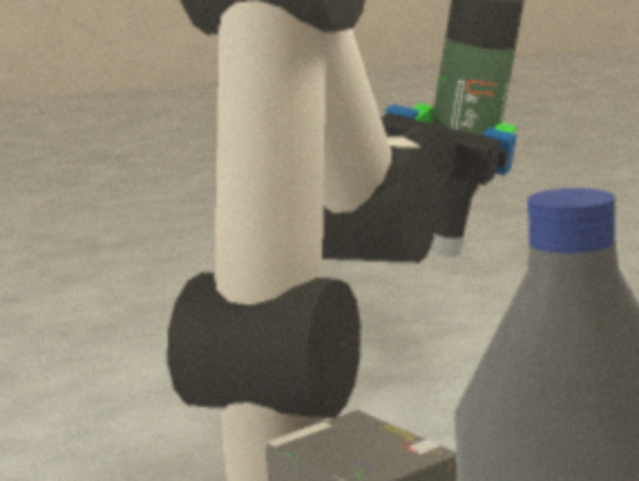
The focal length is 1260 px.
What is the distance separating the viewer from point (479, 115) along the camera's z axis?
3.384 ft

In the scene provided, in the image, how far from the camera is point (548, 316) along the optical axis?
420 millimetres

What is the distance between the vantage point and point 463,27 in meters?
1.01

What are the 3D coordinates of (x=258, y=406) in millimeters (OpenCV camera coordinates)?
(-34, 92, 704)

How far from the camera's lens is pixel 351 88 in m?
0.76

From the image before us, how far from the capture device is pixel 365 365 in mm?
1184

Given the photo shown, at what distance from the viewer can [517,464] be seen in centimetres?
41.5

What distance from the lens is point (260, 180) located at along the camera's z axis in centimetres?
69.2

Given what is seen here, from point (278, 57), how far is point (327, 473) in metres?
0.23

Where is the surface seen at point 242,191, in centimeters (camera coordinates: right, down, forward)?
(-4.2, -2.7, 69.5)

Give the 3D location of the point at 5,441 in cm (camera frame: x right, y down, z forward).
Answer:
(-26.2, 16.8, 107.5)

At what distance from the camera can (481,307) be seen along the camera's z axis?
52.32 inches

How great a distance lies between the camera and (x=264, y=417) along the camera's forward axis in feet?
2.31
